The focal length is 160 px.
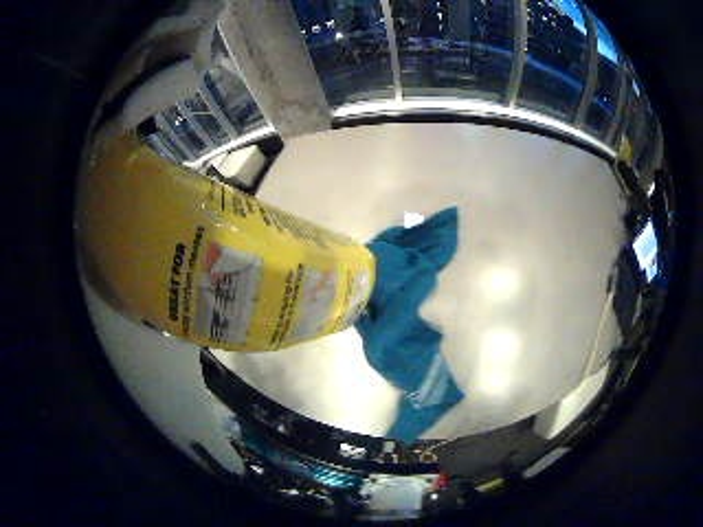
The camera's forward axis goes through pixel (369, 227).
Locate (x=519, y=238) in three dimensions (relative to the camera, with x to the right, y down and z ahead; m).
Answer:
(0.351, 0.042, 0.312)

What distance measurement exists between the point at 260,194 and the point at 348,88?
1739 millimetres

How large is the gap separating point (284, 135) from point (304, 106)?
357 mm

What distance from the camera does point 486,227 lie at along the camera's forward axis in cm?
34.4

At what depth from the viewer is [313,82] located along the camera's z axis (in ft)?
3.493

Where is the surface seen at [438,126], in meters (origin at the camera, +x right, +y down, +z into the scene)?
(0.249, -0.366, 0.559)

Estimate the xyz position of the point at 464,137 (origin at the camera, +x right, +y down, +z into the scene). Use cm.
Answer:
(32.9, -30.3, 51.0)

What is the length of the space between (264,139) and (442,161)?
2.208 meters

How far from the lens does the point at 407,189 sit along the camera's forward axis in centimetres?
43.5

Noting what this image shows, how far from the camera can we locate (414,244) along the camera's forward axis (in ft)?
1.097

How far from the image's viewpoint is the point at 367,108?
1.512 meters

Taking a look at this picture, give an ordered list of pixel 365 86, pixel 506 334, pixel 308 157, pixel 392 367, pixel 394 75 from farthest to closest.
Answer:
pixel 365 86 > pixel 394 75 > pixel 308 157 > pixel 506 334 > pixel 392 367

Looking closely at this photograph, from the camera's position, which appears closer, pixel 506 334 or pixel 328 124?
pixel 506 334

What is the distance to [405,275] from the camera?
239mm

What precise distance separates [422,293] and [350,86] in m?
2.110

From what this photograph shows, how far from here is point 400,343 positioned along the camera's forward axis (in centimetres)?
22.6

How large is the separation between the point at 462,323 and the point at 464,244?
166mm

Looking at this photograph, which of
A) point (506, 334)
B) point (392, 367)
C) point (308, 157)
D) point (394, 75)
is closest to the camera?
point (392, 367)

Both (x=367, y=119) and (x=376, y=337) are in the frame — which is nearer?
(x=376, y=337)

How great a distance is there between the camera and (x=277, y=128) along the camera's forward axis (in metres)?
1.269

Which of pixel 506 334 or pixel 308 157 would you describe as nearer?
pixel 506 334

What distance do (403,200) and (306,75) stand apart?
1.391 meters

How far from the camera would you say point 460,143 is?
49.5 cm
